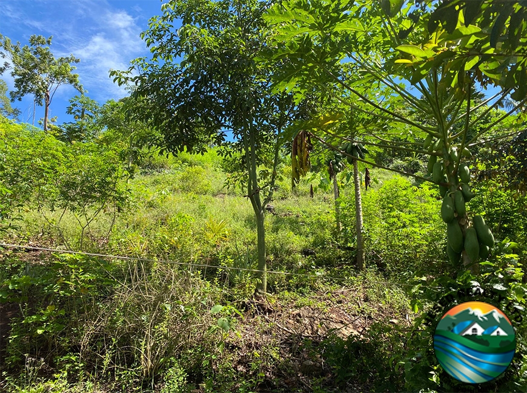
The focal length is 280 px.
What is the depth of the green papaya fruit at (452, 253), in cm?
163.1
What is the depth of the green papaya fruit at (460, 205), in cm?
152.5
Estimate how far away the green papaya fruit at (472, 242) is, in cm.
146.9
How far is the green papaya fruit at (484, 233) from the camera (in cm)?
148.2
